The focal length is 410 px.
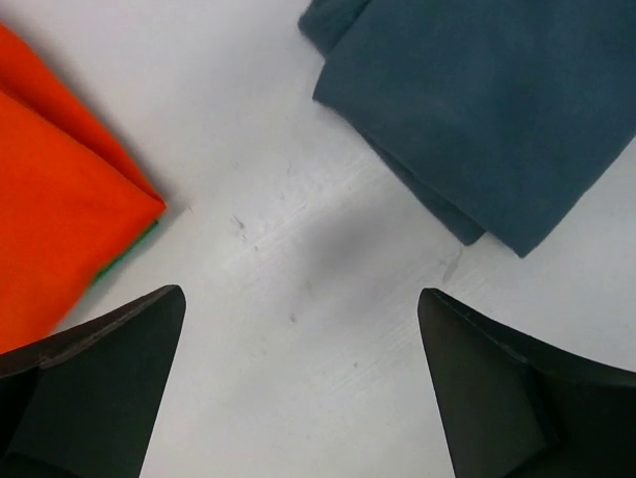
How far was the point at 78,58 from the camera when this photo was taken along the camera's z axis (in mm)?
326

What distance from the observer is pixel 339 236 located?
1.054ft

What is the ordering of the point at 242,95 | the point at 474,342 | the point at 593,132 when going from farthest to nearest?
the point at 242,95 > the point at 593,132 > the point at 474,342

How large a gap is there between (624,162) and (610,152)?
37 mm

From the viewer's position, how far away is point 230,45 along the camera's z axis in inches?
12.47

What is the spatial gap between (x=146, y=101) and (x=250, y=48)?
93mm

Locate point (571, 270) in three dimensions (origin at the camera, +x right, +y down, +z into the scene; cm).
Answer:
(19.4, 2.4, 30.8)

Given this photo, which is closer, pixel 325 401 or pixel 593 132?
pixel 593 132

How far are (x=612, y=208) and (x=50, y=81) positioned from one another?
43.1 cm

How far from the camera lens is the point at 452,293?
0.317 meters

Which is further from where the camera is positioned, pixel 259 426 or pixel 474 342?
pixel 259 426

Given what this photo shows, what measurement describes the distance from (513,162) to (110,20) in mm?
325

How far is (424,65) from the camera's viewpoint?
0.279 metres

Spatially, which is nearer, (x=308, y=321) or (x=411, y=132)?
(x=411, y=132)

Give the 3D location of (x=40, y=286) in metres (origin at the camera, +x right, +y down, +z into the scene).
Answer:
(-0.197, 0.034, 0.283)

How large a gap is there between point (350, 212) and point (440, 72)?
117 millimetres

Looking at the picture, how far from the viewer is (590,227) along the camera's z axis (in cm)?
30.5

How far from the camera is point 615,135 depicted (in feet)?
0.902

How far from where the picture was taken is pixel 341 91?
273 millimetres

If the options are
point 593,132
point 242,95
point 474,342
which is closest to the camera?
point 474,342

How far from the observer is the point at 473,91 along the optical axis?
278 mm

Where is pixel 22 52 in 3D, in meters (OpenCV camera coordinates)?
(-0.217, -0.137, 0.297)

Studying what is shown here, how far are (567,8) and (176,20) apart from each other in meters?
0.279
